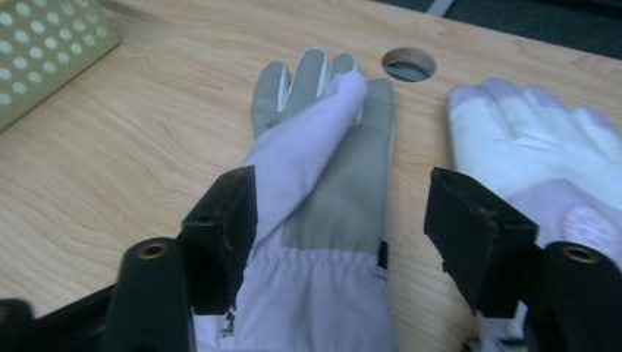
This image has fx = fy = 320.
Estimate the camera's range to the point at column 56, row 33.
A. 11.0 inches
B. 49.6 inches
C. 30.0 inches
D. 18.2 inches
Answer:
A
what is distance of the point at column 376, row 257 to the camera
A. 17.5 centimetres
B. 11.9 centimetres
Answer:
A
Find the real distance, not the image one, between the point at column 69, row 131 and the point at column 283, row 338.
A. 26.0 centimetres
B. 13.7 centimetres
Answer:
A
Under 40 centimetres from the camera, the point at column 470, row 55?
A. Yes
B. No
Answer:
A
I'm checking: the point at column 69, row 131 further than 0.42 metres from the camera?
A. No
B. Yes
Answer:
A
